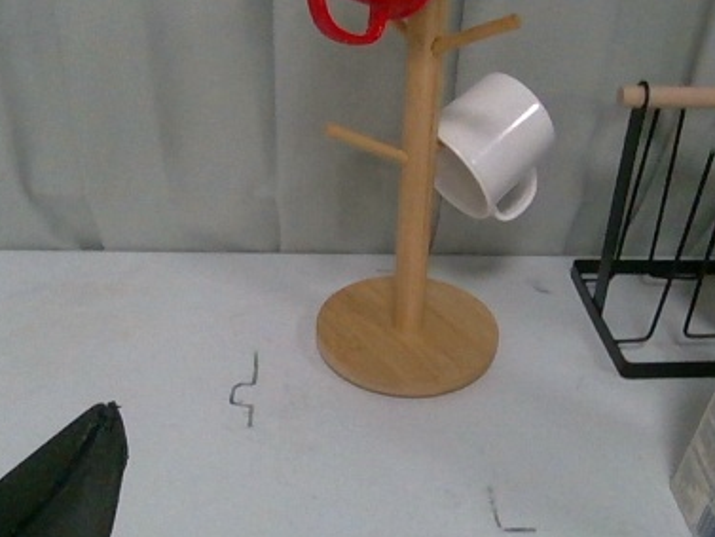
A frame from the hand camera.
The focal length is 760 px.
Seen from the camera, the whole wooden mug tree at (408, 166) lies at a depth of 45.1 cm.
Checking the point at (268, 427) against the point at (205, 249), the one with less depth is the point at (268, 427).
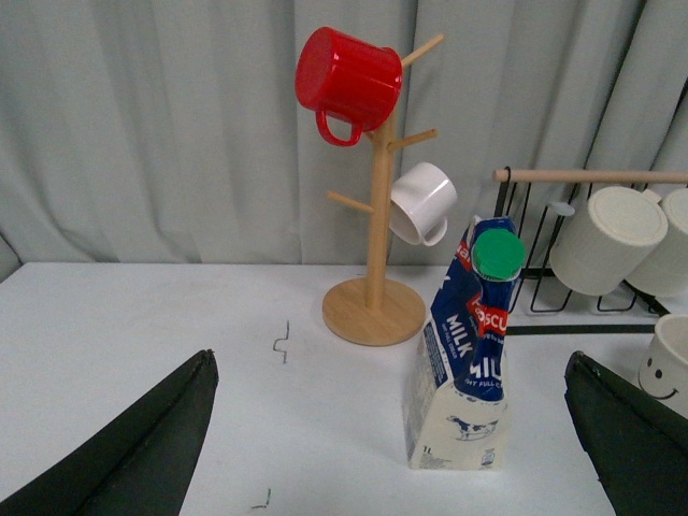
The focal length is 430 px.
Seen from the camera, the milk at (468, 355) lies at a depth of 27.7 cm.
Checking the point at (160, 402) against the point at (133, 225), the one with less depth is the point at (160, 402).
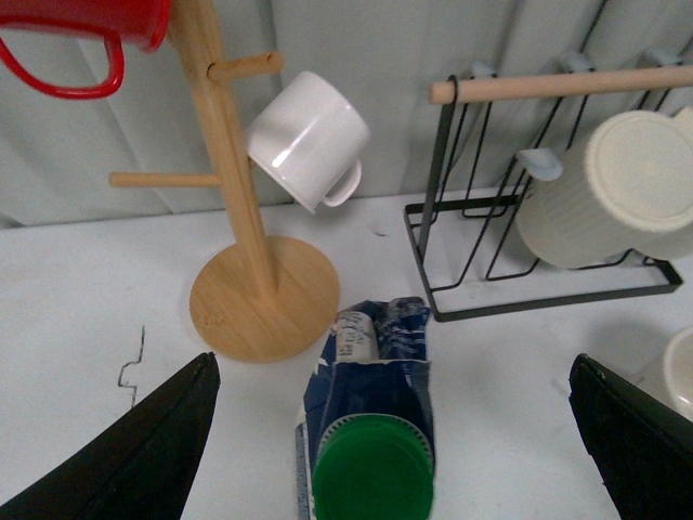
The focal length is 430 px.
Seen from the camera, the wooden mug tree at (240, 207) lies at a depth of 27.5 cm.
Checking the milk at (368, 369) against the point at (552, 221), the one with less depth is the milk at (368, 369).
